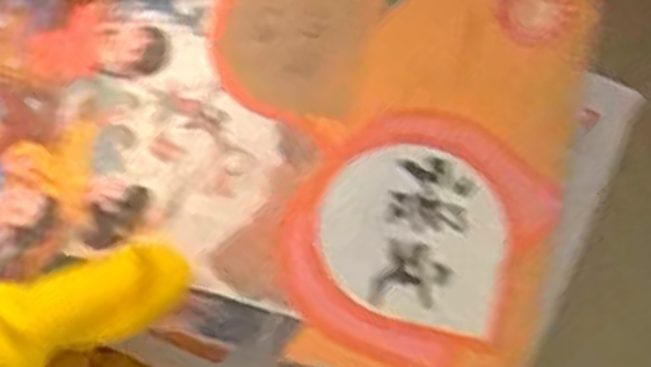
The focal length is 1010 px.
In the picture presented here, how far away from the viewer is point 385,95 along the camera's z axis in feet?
1.30

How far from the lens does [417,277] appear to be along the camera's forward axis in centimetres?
36.3

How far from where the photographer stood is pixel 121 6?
0.41 metres

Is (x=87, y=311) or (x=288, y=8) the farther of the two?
(x=288, y=8)

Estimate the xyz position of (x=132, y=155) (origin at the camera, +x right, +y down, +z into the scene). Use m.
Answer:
(-0.073, -0.011, 0.377)

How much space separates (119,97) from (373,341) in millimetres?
136

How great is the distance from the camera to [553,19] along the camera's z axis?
41.0cm

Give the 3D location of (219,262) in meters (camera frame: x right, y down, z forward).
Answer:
(-0.039, 0.029, 0.364)

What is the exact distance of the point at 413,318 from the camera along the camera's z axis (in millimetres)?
357

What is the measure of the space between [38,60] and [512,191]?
191 millimetres

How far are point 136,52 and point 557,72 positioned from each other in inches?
6.59

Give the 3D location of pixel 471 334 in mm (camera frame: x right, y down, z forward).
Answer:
(51, 53, 355)

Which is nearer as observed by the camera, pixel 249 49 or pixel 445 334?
pixel 445 334

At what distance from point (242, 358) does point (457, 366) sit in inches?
4.14

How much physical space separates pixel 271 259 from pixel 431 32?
11.5cm

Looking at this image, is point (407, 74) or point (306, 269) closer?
point (306, 269)

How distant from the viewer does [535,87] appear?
40.2 centimetres

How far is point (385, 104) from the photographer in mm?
394

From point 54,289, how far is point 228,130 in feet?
0.30

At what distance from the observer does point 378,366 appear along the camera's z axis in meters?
0.35

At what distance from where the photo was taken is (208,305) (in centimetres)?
35.8
